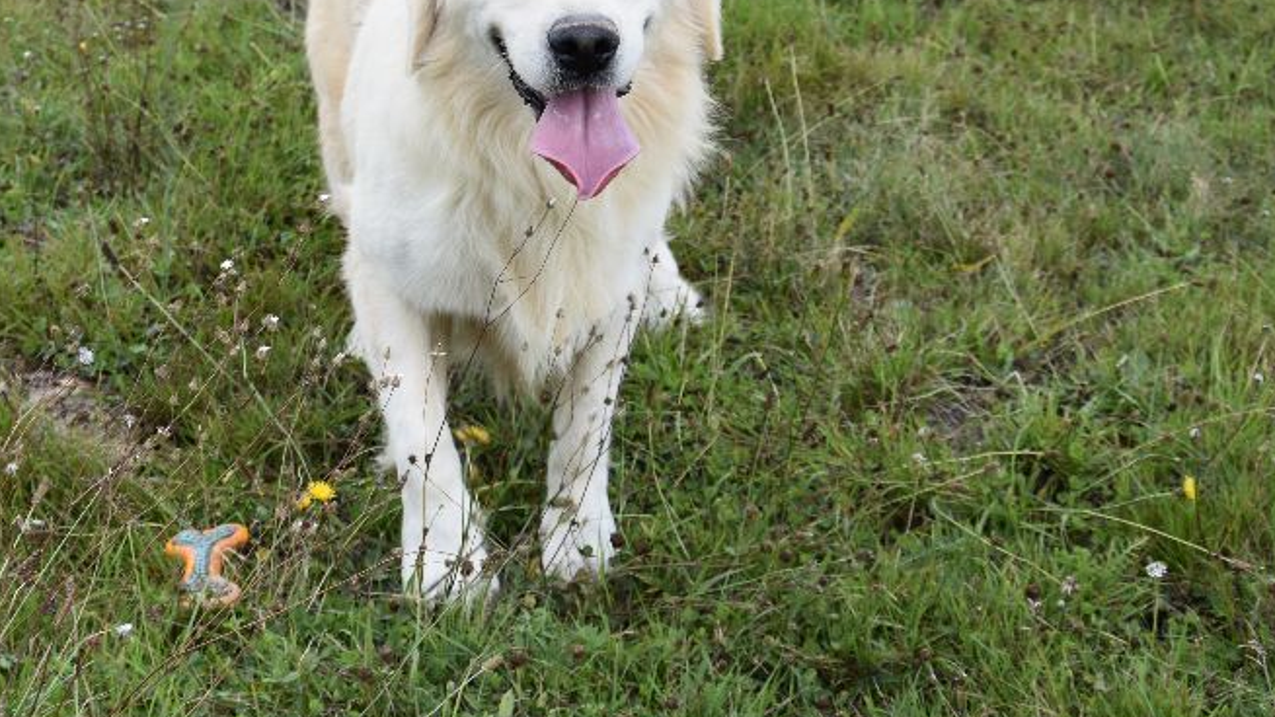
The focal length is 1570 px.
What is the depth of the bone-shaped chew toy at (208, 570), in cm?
242.8
